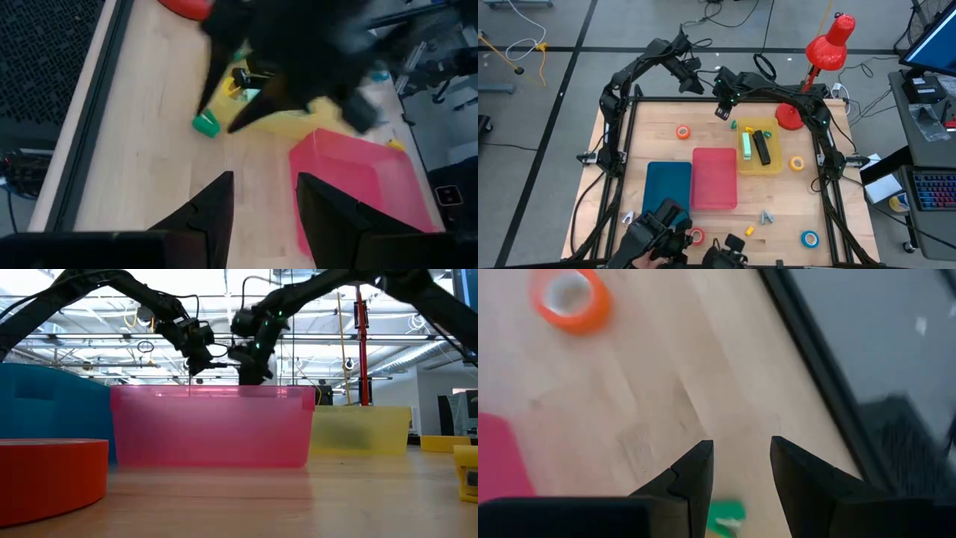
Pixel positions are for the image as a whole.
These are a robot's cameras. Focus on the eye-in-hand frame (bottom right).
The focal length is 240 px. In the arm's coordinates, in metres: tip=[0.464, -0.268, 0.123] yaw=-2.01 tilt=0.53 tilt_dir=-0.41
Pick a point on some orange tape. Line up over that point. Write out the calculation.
Orange tape: pixel (571, 295)
Where the gripper would land: (732, 447)
Error right in the image ≈ -0.148 m
Error up in the image ≈ 0.136 m
Image right, in the arm's axes = (cos(yaw), sin(yaw)) = (cos(-2.01), sin(-2.01)) = (-0.425, -0.905)
Image up, in the arm's axes = (-sin(yaw), cos(yaw)) = (0.905, -0.425)
Move = error right * image right + error up * image up = -0.148 * (-0.425, -0.905) + 0.136 * (0.905, -0.425) = (0.186, 0.076) m
New position = tip + move = (0.464, -0.268) + (0.186, 0.076) = (0.650, -0.192) m
Length of the move = sqrt(0.186^2 + 0.076^2) = 0.201 m
Already lined up (within 0.02 m)? 0.201 >= 0.02, so no
